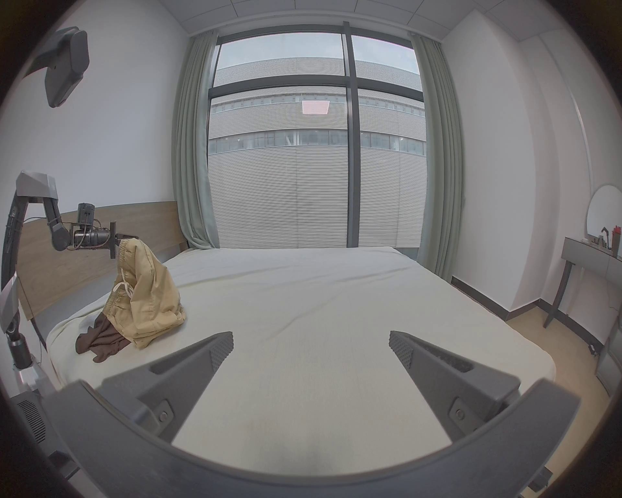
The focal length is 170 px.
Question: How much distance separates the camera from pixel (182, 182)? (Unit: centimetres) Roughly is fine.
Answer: Its depth is about 119 cm.

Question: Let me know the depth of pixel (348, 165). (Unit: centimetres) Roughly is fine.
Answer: About 142 cm from the camera.

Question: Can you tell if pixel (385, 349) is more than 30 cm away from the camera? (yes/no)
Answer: Yes

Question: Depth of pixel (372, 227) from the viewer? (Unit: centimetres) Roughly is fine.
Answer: 148 cm.

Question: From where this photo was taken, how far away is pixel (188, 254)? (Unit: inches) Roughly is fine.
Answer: The depth is 49 in.

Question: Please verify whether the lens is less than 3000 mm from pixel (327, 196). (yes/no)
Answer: Yes

